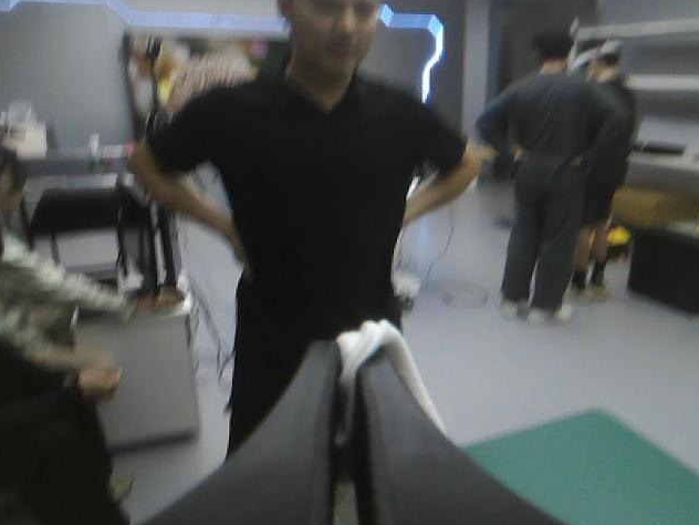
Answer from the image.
Can you tell if point (183, 338) is closer to the camera than point (634, 391)? Answer: yes
Which has the lower depth value, point (688, 240) or point (461, 101)? Answer: Point (688, 240) is closer.
Next: point (679, 392) or point (315, 464), which is closer to the camera? Answer: Point (315, 464) is in front.
